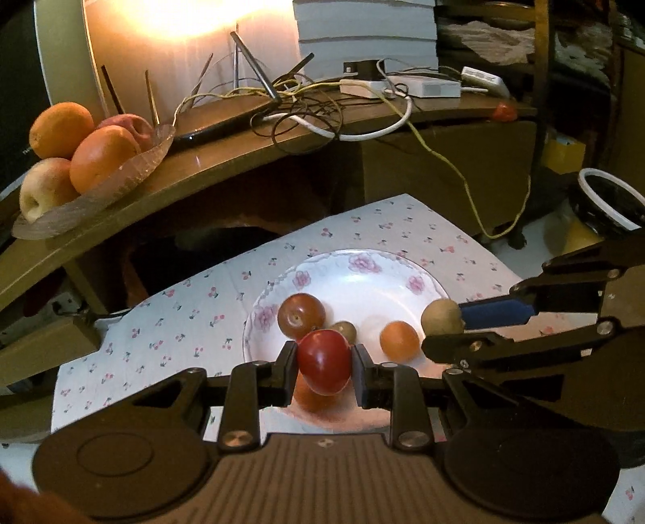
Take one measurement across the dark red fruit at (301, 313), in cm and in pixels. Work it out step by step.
Actual size ≈ 4.1 cm
Endpoints: (279, 325), (322, 303)
Size in pixels = √((322 − 279)² + (325 − 303)²) = 48 px
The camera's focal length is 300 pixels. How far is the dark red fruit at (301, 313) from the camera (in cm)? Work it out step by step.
Distance = focal length × actual size ÷ size in pixels = 300 × 4.1 ÷ 48 = 25.6 cm
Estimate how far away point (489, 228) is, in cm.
53.6
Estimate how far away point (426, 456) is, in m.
0.053
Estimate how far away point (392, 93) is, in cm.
42.0
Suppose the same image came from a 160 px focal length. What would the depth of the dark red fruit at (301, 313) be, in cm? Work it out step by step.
Distance = focal length × actual size ÷ size in pixels = 160 × 4.1 ÷ 48 = 13.7 cm
